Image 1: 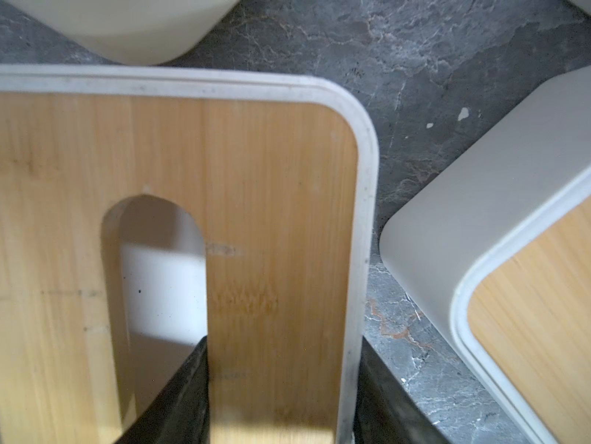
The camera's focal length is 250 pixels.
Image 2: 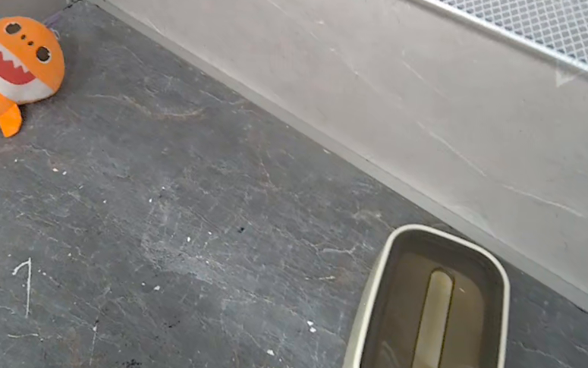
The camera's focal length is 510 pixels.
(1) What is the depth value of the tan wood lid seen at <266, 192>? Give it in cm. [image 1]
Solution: around 6.6cm
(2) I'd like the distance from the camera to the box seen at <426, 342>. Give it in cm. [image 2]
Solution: around 50.4cm
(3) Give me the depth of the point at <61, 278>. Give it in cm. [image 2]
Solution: around 54.0cm
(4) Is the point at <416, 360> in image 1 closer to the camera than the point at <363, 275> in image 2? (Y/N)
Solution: Y
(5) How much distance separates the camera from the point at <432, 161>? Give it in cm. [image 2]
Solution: around 67.6cm
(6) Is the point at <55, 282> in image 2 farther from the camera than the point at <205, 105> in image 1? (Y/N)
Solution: Y
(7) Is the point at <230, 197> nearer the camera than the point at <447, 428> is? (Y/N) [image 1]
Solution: Y
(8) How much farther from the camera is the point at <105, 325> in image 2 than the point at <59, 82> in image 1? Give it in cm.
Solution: 45.9cm
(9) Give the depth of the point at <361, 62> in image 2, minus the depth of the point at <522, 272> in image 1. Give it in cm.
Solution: 57.1cm
